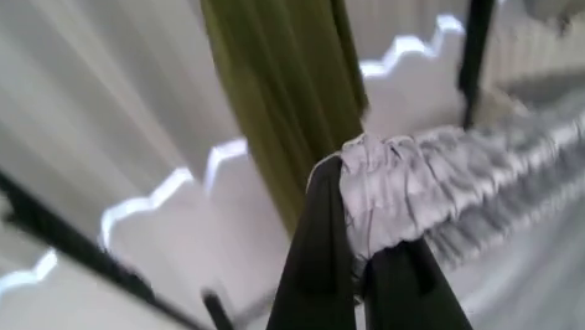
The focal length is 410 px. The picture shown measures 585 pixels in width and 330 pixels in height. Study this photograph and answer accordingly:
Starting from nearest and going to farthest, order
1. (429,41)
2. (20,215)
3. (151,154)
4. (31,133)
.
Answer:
(20,215) → (31,133) → (151,154) → (429,41)

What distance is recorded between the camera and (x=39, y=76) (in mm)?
995

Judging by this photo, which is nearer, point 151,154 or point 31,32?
point 31,32

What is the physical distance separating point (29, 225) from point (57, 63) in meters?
0.69

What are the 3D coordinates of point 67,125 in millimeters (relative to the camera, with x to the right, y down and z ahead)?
(-601, -104, 1105)

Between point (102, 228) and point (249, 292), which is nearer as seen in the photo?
point (249, 292)

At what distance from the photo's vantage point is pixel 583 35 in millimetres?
882

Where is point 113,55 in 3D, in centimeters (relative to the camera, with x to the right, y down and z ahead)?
(-45.3, -27.8, 104.9)

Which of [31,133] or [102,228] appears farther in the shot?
[102,228]

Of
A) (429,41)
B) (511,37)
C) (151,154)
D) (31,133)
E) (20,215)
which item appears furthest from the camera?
(429,41)

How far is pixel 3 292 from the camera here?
1.31 m

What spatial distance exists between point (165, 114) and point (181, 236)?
0.39 m

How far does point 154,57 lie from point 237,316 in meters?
0.74

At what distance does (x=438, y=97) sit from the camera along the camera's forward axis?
142.1 centimetres

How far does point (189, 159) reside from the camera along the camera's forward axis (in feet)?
4.50

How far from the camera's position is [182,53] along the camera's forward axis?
45.31 inches

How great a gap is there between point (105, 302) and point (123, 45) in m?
0.74

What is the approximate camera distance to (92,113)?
1.12 m

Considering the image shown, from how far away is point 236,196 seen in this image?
1346 millimetres

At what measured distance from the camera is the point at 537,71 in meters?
0.97

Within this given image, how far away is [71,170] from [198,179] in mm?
389

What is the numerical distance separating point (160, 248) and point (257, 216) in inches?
12.77

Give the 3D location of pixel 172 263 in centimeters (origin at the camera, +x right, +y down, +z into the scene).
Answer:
(-36.6, 30.5, 124.2)
